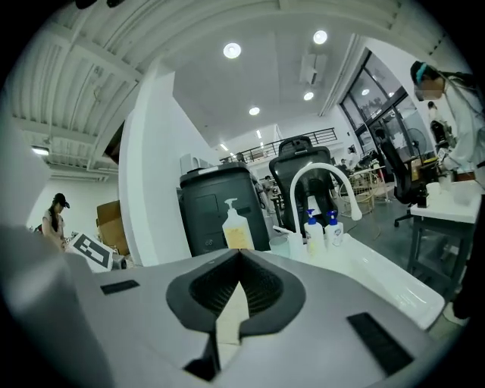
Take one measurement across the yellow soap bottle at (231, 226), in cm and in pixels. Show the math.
Real size: about 10.1 cm
Opposite edges: (222, 229), (247, 222)
Size in pixels = sqrt((247 - 222)^2 + (229 - 222)^2) = 26 px
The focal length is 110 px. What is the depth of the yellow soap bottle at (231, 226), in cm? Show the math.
Distance from the camera = focal length * real size / size in pixels = 110 * 10.1 / 26 = 42.7 cm
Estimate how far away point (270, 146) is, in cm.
597.4
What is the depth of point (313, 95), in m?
3.91
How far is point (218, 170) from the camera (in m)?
0.69
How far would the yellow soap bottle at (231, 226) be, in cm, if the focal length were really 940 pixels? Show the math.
Distance from the camera = focal length * real size / size in pixels = 940 * 10.1 / 26 = 365.2 cm
